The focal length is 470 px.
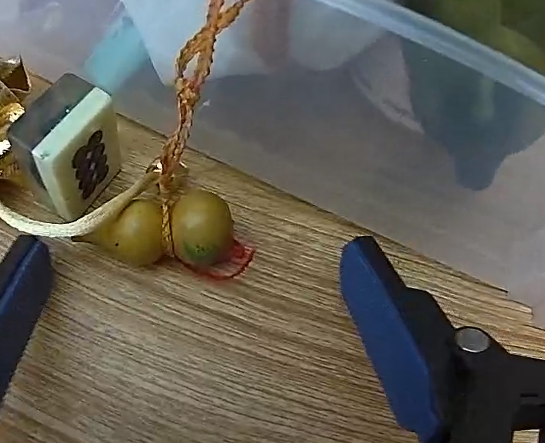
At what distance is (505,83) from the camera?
7.4 centimetres

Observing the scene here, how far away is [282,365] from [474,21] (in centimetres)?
9.2

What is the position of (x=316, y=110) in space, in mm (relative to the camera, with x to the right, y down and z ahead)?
(10, -25, 105)

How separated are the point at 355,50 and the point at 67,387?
0.10m

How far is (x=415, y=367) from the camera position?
3.19 inches

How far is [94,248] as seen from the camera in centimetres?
12.5

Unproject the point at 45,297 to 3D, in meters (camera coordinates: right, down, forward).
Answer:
(-0.055, 0.021, 0.108)

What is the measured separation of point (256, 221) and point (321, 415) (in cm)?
5.8

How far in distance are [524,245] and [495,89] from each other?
0.183ft

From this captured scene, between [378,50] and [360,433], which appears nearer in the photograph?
[378,50]

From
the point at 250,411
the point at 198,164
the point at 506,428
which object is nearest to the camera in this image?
the point at 506,428

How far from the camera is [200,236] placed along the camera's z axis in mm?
117

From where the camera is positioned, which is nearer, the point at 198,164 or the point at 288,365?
the point at 288,365

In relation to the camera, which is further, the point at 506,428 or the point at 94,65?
the point at 94,65

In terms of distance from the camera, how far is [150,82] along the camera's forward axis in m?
0.12

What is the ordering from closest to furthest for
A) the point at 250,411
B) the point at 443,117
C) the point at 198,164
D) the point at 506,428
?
the point at 506,428
the point at 443,117
the point at 250,411
the point at 198,164

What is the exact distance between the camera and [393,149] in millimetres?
106

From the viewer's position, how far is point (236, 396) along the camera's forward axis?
0.12 m

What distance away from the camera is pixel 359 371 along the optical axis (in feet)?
0.40

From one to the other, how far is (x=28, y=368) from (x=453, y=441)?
9.8cm

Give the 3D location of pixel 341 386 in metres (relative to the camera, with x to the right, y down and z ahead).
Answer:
(0.019, 0.044, 0.120)

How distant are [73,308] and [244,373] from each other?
1.86 inches

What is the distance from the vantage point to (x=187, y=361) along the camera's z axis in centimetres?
11.6
